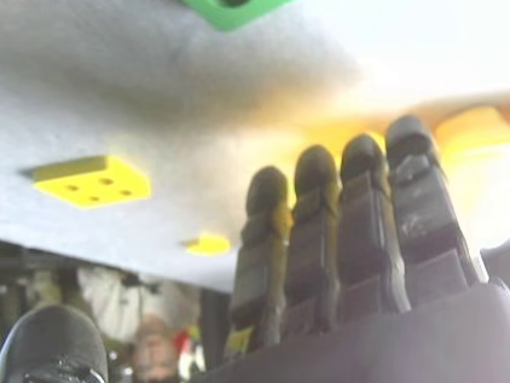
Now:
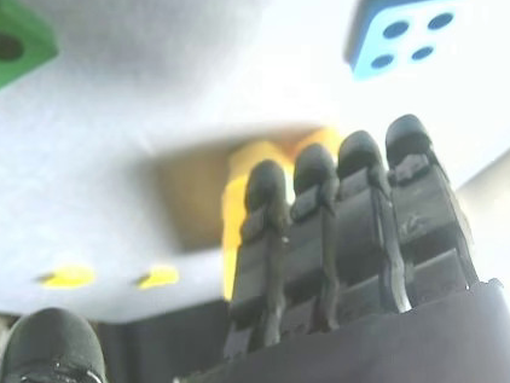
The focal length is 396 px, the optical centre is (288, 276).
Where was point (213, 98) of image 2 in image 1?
[471, 46]
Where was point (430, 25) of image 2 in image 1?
out of view
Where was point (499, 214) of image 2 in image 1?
out of view
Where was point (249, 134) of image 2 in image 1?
[477, 98]
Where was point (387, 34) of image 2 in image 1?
out of view
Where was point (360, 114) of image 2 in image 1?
out of view
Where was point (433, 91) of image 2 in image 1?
out of view
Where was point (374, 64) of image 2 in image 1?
out of view
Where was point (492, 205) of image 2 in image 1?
out of view
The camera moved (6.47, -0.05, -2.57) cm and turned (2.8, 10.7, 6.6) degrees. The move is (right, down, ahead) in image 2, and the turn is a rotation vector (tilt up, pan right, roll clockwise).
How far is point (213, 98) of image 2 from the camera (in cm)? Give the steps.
Same point in image 1: (471, 46)
Lens distortion: small
Without the rotation = (471, 46) rotated by (-2.8, -10.7, -6.6) degrees = (361, 70)
Parallax in x = 361 - 213 = 148 px
Pixels from centre = 361 - 288 = 73 px
Depth = (focal length * move right - pixels from centre * move ahead) / parallax = (396 * 6.47 - 73 * (-2.57)) / 148 = (2562.12 - (-187.61)) / 148 = 2749.73 / 148 = 18.6 cm
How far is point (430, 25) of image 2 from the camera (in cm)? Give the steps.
Same point in image 1: out of view, so can't triangulate
Estimated depth ~ 17.2 cm
